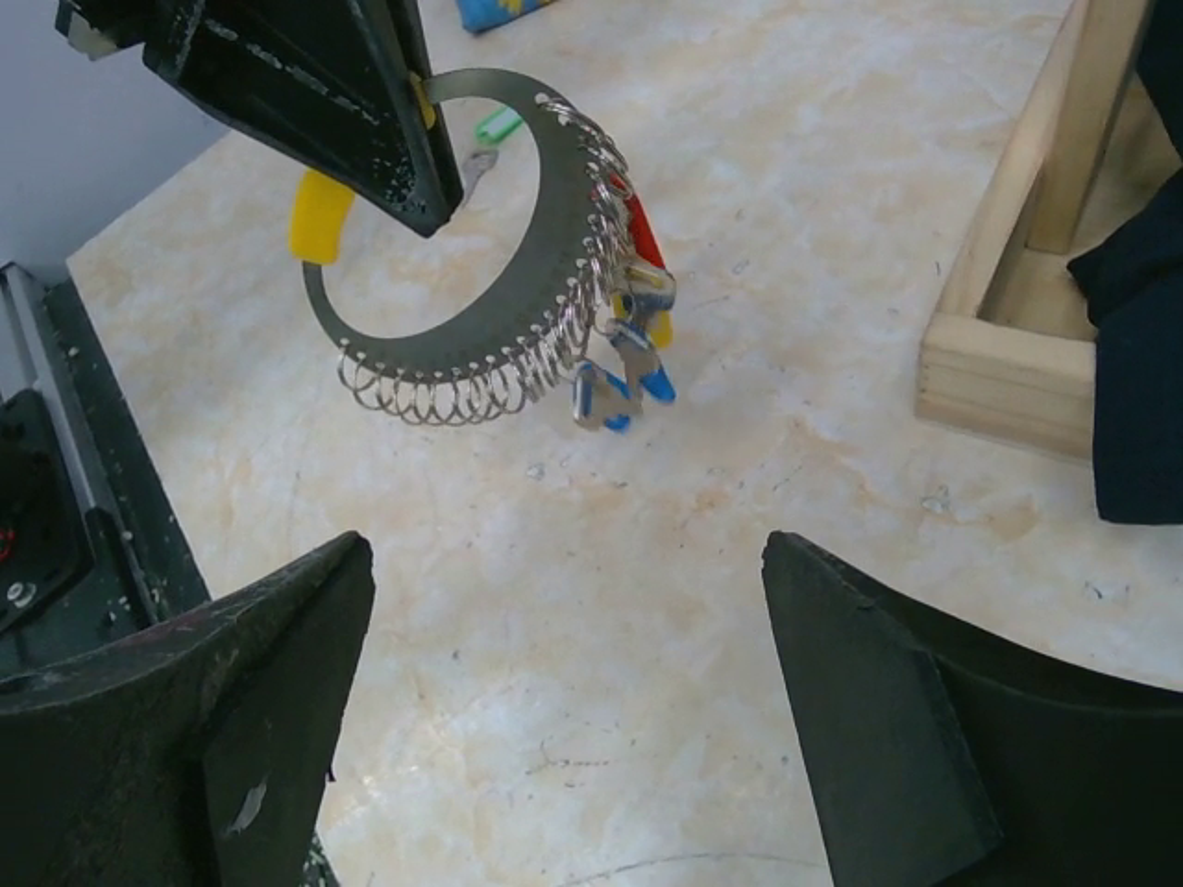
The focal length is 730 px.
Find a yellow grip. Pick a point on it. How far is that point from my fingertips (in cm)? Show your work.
Where the fingertips would meet: at (573, 548), depth: about 14.9 cm
Yellow grip: at (322, 204), depth: about 23.7 cm
Forward = object depth - fingertip depth = 23.7 - 14.9 = 8.8 cm
Right of the fingertips: about -8.5 cm
Down from the fingertips: about -10.1 cm
Total distance = sqrt(forward^2 + right^2 + down^2) = sqrt(8.8^2 + (-8.5)^2 + (-10.1)^2) = 15.9 cm
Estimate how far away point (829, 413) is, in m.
0.307
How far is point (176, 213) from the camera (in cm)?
59.2
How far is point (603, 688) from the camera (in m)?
0.279
